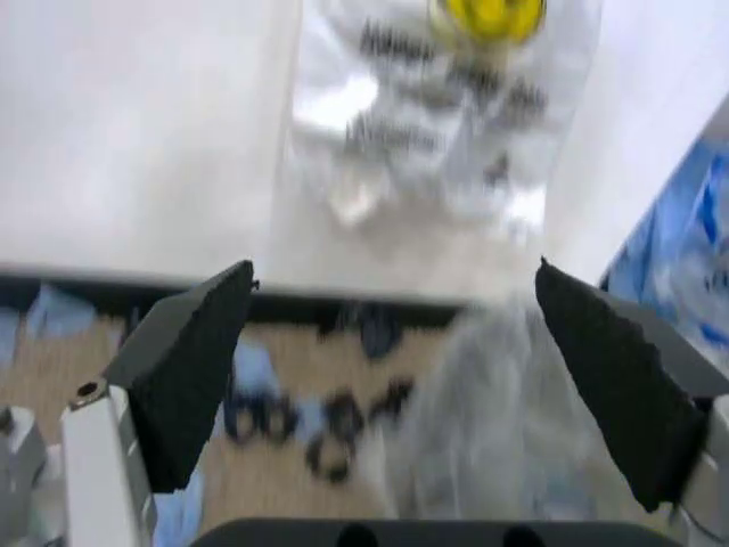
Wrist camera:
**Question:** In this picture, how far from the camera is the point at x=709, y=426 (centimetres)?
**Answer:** 7.1 centimetres.

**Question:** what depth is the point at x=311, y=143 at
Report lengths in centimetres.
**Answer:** 35.1 centimetres.

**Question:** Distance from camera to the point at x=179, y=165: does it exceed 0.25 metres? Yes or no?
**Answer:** Yes.

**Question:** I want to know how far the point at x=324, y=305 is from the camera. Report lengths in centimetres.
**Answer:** 53.5 centimetres.

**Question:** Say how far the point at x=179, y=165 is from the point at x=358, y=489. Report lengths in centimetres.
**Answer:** 33.0 centimetres.

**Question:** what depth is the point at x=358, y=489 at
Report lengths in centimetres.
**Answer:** 42.7 centimetres.

